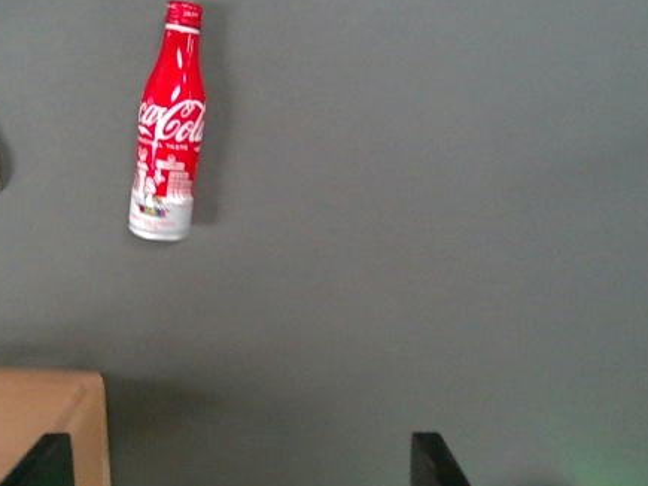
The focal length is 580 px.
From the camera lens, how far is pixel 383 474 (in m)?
0.594

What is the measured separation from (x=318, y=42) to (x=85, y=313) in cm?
31.8

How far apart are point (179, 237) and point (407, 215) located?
201mm

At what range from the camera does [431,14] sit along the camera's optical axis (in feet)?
1.545

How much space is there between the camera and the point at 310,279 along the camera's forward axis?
527mm

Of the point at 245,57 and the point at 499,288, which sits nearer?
the point at 245,57

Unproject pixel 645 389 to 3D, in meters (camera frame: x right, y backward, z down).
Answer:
(0.318, -0.596, 0.146)

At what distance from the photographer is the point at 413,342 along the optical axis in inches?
21.87

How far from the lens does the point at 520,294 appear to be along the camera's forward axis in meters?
0.553

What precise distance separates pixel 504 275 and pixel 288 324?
0.671ft

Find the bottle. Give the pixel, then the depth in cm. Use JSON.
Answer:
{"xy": [170, 127], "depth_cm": 42.9}

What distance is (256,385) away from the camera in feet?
1.810

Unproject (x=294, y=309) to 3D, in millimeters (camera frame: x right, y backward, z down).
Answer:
(-28, -534, 62)

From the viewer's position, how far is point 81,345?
20.55 inches

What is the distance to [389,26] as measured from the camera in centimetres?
47.1

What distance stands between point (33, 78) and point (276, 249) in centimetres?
25.0

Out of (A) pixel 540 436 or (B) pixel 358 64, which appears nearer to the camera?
(B) pixel 358 64

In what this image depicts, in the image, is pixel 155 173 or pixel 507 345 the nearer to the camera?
pixel 155 173
